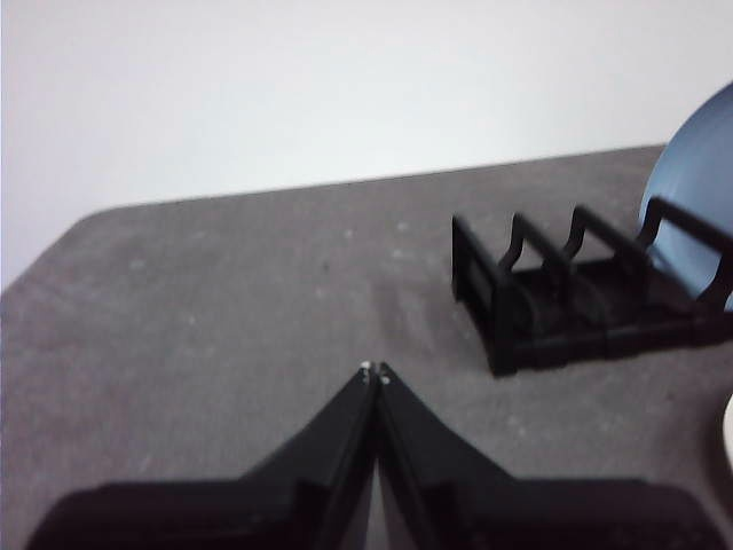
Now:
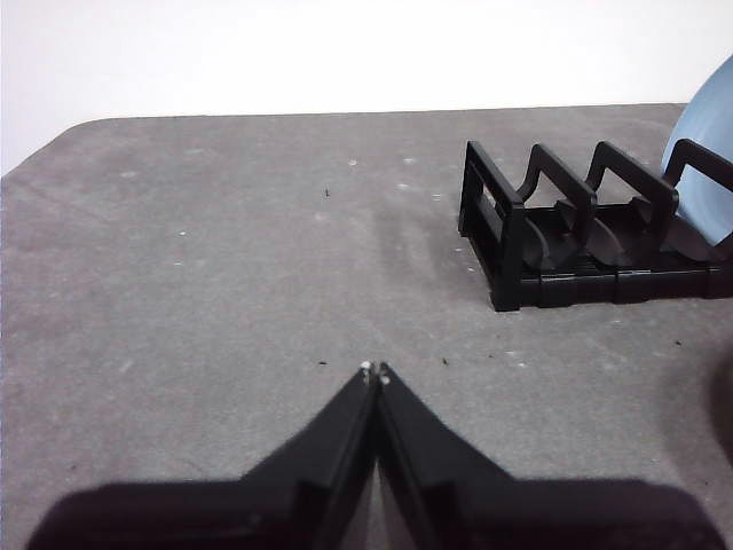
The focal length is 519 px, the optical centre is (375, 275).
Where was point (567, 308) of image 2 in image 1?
[562, 369]
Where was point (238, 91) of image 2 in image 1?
[237, 172]
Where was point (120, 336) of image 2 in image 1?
[139, 432]
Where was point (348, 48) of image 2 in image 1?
[337, 125]
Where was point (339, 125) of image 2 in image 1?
[334, 196]
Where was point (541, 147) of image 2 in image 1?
[521, 215]
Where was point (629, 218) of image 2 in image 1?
[613, 274]
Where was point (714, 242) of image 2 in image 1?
[696, 293]
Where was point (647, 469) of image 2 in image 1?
hidden
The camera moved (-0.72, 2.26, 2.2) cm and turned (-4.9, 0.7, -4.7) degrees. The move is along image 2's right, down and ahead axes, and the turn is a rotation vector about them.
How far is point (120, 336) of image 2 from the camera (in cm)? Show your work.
Same point in image 1: (139, 432)
Lens distortion: small
Corrected for the turn = (139, 432) rotated by (4.9, -0.7, 4.7) degrees = (126, 366)
Shift in y = 366 - 336 = 30 px
Pixels from centre = 366 - 275 = 91 px
Depth = (focal length × move down - pixels from centre × move ahead) / shift = (519 × 2.26 - 91 × 2.2) / 30 = (1172.94 - 200.2) / 30 = 972.74 / 30 = 32.4 cm
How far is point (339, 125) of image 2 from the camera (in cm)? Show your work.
Same point in image 1: (334, 196)
Lens distortion: small
Corrected for the turn = (334, 196) rotated by (4.9, -0.7, 4.7) degrees = (335, 146)
Shift in y = 146 - 125 = 21 px
Pixels from centre = 146 - 275 = -129 px
Depth = (focal length × move down - pixels from centre × move ahead) / shift = (519 × 2.26 - (-129) × 2.2) / 21 = (1172.94 - (-283.8)) / 21 = 1456.74 / 21 = 69.4 cm
